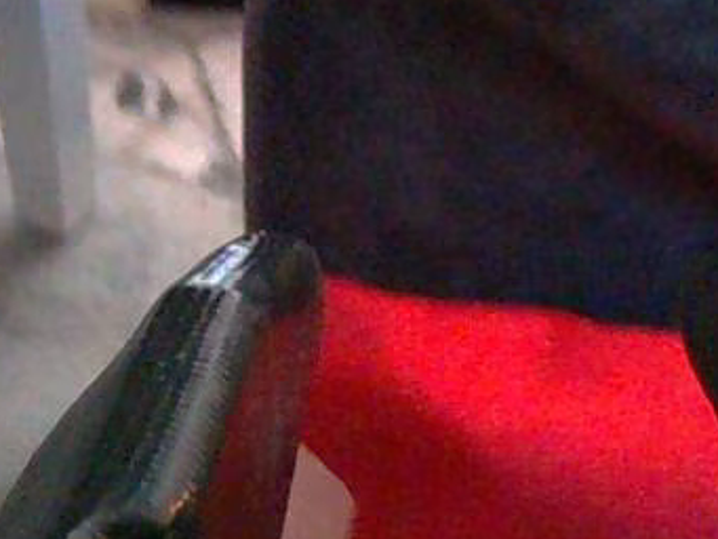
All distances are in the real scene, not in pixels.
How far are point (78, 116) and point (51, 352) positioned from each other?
7.33 inches

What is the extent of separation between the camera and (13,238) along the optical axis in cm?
76.7

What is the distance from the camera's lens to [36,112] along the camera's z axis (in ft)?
2.127

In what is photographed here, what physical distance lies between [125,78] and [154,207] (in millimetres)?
178

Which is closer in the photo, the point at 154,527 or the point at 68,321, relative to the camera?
the point at 154,527

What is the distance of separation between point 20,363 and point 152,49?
0.396 m

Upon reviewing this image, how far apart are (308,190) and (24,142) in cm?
40.7

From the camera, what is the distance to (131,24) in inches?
37.72

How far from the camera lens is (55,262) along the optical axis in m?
0.757

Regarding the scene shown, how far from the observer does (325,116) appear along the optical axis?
318 mm

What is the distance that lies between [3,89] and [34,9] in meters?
0.089

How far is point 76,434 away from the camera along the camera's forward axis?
0.068 meters

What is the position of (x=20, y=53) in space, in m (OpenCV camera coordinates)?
(-0.231, -0.149, 0.604)

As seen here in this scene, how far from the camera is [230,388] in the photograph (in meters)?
0.070

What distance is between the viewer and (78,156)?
71.3 cm

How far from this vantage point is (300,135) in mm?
333

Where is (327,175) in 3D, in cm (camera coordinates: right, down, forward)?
(-1.2, -3.7, 33.9)

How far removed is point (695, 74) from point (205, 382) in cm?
18.2

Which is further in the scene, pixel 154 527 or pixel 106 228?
pixel 106 228

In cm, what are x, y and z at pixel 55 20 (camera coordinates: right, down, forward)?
(-20.4, -16.9, 59.0)
